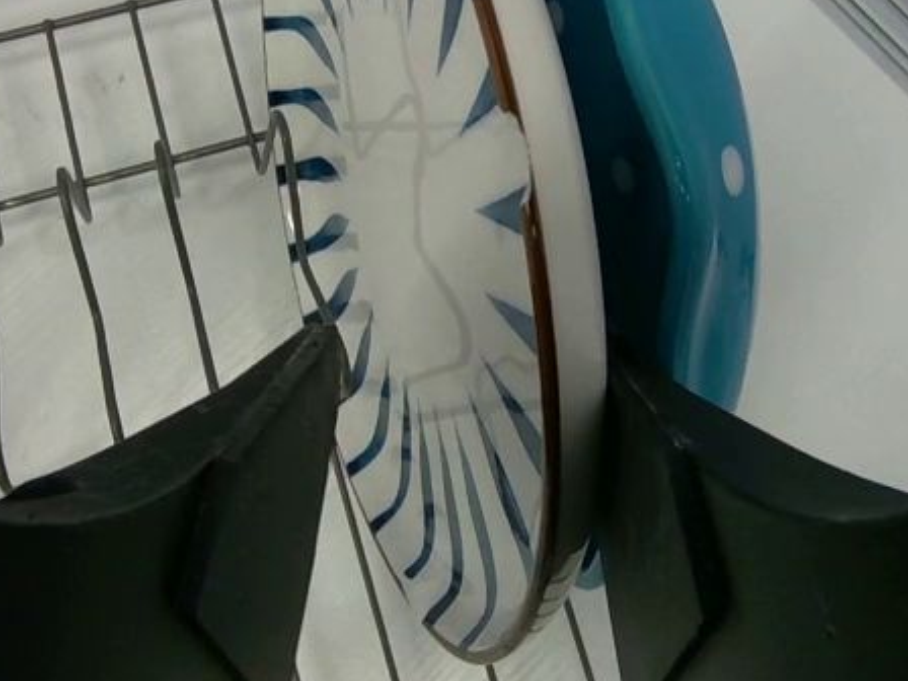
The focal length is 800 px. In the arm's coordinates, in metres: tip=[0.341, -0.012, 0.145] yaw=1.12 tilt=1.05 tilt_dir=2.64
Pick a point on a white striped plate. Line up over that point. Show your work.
White striped plate: pixel (422, 256)
Going straight down, the gripper lands at: (449, 349)
Offset right in the image ≈ -0.006 m
Offset up in the image ≈ 0.022 m
Image right, in the arm's axes = (cos(yaw), sin(yaw)) = (cos(1.12), sin(1.12)) = (0.436, 0.900)
Image up, in the arm's axes = (-sin(yaw), cos(yaw)) = (-0.900, 0.436)
Move = offset right × image right + offset up × image up = -0.006 × (0.436, 0.900) + 0.022 × (-0.900, 0.436) = (-0.022, 0.004) m
New position = tip + move = (0.341, -0.012) + (-0.022, 0.004) = (0.319, -0.008) m
Length of the move = √((-0.022)² + 0.004²) = 0.022 m
Lined up before the move (within 0.02 m)? 0.022 ≥ 0.02, so no
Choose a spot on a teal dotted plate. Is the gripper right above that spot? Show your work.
Teal dotted plate: pixel (665, 134)
Going straight down, the gripper lands at: (449, 349)
Offset right in the image ≈ 0.028 m
Offset up in the image ≈ 0.028 m
Image right, in the arm's axes = (cos(yaw), sin(yaw)) = (cos(1.12), sin(1.12)) = (0.436, 0.900)
Image up, in the arm's axes = (-sin(yaw), cos(yaw)) = (-0.900, 0.436)
Move = offset right × image right + offset up × image up = 0.028 × (0.436, 0.900) + 0.028 × (-0.900, 0.436) = (-0.013, 0.037) m
New position = tip + move = (0.341, -0.012) + (-0.013, 0.037) = (0.328, 0.025) m
Length of the move = √((-0.013)² + 0.037²) = 0.039 m
Lined up (within 0.02 m)? 0.039 ≥ 0.02, so no
